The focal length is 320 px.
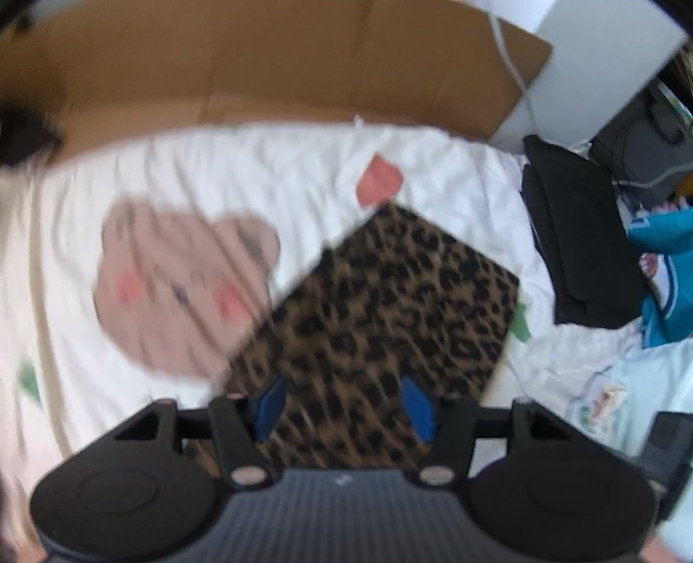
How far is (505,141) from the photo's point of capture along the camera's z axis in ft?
1.43

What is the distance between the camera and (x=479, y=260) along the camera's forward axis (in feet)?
1.01

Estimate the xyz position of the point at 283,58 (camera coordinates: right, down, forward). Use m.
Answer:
(-0.080, -0.333, 0.334)

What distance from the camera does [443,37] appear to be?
0.28m

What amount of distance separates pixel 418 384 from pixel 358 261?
179 mm

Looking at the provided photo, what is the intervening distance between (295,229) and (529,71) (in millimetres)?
381

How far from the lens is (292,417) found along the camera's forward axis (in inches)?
9.41

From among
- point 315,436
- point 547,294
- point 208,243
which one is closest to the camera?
point 315,436

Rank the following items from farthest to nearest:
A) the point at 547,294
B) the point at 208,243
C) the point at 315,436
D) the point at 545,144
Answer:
1. the point at 545,144
2. the point at 547,294
3. the point at 208,243
4. the point at 315,436

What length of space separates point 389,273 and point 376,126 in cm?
23.2

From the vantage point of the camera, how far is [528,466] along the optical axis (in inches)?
2.13

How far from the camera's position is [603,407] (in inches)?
12.87

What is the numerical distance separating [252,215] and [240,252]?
0.146ft

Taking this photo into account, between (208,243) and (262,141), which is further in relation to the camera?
(262,141)

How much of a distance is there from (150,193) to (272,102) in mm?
230

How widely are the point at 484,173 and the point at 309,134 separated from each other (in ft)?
0.79

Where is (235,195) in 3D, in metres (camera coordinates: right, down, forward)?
(-0.115, -0.118, 0.319)

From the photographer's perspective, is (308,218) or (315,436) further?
(308,218)

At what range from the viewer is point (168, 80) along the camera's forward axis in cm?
34.9

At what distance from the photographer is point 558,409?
1.028ft

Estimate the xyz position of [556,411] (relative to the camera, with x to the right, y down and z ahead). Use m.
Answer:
(0.261, 0.130, 0.312)

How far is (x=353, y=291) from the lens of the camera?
0.874ft
